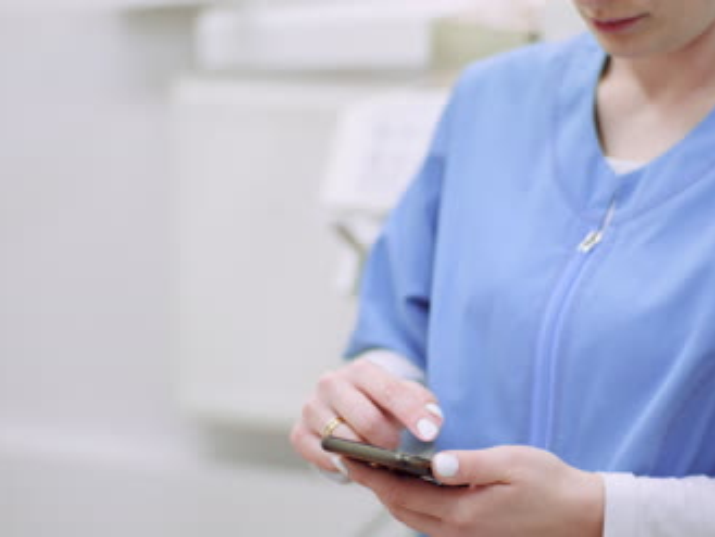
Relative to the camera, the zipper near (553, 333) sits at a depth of 136 cm.
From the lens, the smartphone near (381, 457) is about 125 cm away.
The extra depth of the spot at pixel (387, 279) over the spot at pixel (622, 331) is 26 cm.
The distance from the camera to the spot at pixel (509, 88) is 152 cm.
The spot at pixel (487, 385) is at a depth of 141 cm.
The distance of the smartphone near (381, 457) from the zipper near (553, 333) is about 20 cm.
